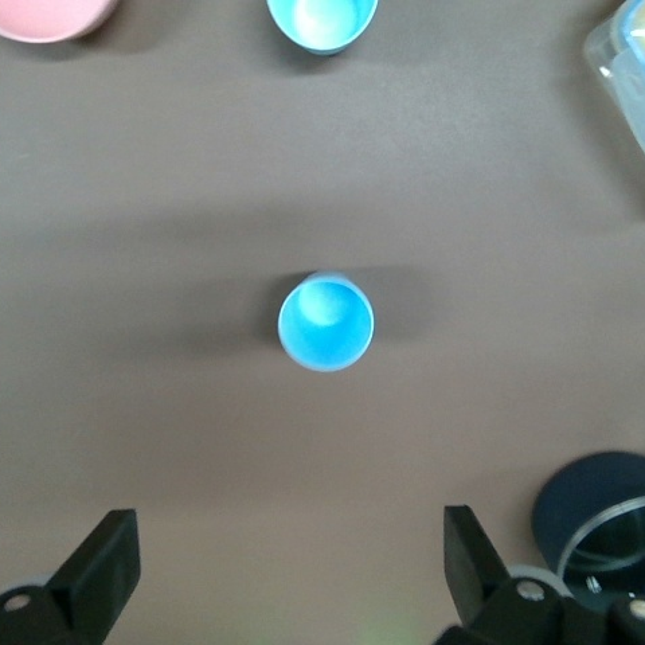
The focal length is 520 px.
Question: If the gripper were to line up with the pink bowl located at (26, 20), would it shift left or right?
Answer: Left.

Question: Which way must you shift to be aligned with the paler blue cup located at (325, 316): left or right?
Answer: Right.

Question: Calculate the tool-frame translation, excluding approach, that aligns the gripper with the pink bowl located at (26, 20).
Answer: 0.22 metres left, 0.27 metres up.

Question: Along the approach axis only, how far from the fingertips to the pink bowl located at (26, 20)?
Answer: About 0.27 metres.

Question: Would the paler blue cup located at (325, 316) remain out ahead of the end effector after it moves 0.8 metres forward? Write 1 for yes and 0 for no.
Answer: 0

